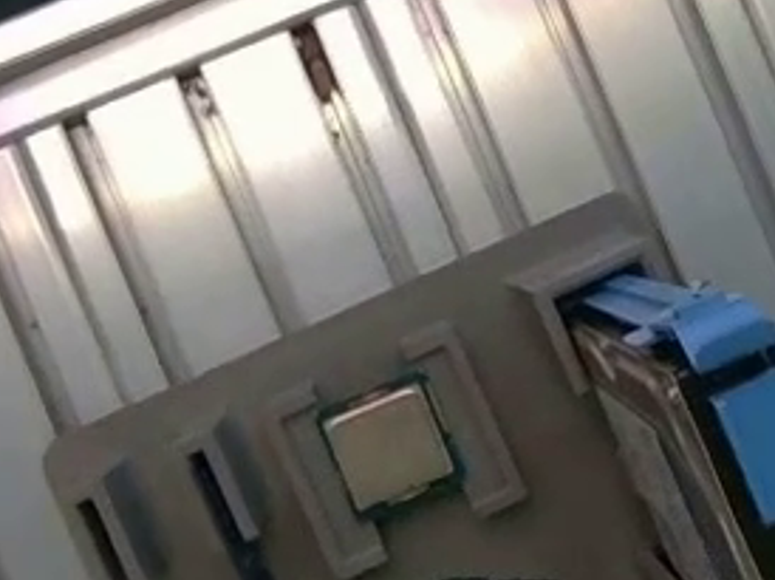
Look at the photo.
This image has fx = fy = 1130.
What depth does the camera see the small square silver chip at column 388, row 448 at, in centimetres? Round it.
34cm
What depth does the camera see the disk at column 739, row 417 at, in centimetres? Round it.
21cm
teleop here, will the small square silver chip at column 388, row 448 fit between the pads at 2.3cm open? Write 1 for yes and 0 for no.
0
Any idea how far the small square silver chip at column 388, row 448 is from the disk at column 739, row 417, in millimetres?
157mm
